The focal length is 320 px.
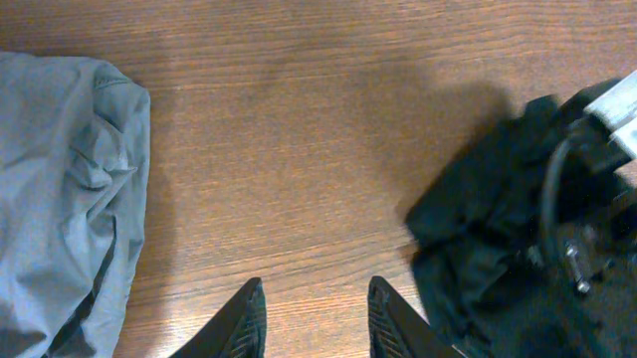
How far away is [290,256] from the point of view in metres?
0.257

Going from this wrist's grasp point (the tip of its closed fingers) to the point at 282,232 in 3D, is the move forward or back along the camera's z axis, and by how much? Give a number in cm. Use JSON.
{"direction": "forward", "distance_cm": 16.2}

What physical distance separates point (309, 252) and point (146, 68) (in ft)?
0.640

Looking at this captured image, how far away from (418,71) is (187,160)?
7.90 inches

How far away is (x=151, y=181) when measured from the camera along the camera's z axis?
0.831ft

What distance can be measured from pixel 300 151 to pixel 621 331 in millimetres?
212

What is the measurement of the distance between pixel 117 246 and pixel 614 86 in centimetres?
30.7

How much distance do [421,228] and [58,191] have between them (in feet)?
0.816

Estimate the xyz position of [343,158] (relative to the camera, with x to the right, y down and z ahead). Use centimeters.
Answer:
(2.0, -1.7, 26.1)

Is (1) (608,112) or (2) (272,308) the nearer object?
(1) (608,112)

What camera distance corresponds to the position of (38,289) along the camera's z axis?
187 mm

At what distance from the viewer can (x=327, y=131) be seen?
26.1 cm

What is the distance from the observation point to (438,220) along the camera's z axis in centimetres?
24.9

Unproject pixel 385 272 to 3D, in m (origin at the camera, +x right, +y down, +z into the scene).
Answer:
(0.054, 0.075, 0.261)

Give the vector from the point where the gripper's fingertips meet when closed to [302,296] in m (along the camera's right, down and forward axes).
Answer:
(-0.013, 0.060, 0.162)

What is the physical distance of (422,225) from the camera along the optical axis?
25.5 centimetres

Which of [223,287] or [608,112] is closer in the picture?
[608,112]

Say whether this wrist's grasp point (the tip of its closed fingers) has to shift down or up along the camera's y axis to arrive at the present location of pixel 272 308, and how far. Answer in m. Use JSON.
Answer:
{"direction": "down", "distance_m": 0.069}

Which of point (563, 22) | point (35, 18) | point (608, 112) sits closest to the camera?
point (608, 112)

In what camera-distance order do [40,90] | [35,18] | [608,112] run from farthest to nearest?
[35,18] > [40,90] > [608,112]

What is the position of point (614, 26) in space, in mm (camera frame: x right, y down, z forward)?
(254, -132, 275)

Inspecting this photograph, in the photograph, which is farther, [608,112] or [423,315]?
[423,315]

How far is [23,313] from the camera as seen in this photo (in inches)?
7.32

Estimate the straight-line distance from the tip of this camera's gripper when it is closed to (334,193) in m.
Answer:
0.167

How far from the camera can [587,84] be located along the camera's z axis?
0.273m

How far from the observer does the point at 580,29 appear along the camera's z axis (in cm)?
27.4

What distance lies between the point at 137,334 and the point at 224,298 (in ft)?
0.238
